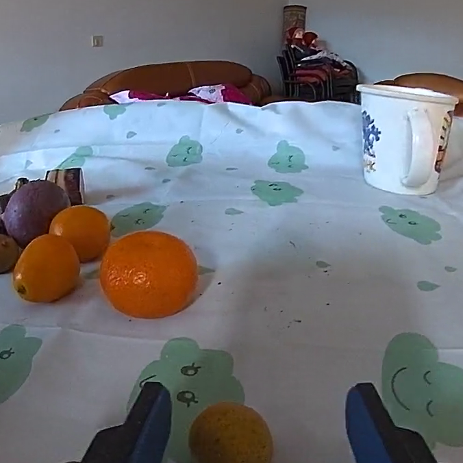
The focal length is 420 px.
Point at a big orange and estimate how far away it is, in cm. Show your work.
Location: (149, 270)
Opposite edges: (99, 274), (197, 274)
Size in the image = 197 - 99 = 98 px
Physical size ≈ 4.7 cm
Depth = focal length × physical size / size in the image = 420 × 4.7 / 98 = 20.1 cm
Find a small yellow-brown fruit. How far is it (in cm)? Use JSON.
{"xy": [229, 434], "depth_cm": 11.8}
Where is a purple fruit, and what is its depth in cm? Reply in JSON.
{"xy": [35, 203], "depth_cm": 24.4}
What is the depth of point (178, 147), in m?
0.483
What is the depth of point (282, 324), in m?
0.194
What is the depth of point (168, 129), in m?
0.492
